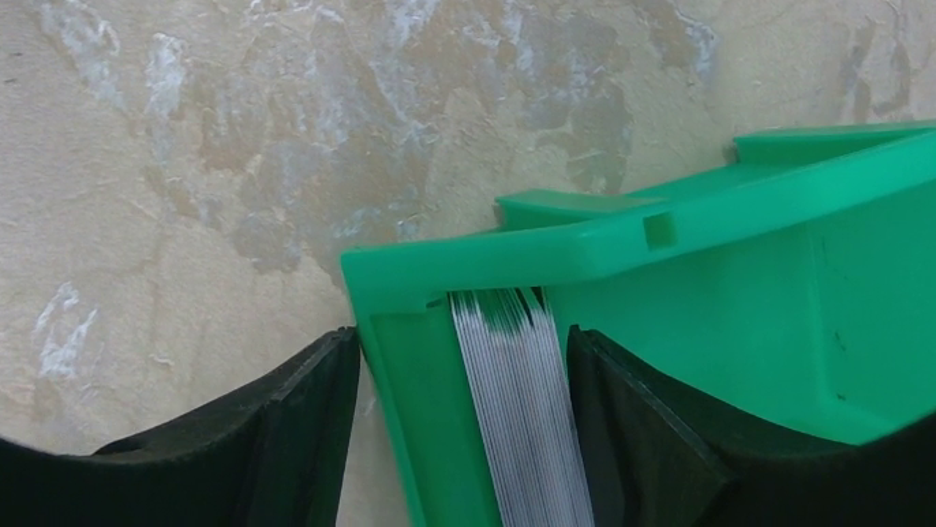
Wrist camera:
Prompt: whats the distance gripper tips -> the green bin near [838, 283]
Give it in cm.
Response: 15.1

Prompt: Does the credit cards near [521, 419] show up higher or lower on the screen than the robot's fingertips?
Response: lower

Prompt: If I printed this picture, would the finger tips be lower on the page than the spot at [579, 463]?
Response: no

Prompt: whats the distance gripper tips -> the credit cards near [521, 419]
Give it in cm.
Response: 2.3

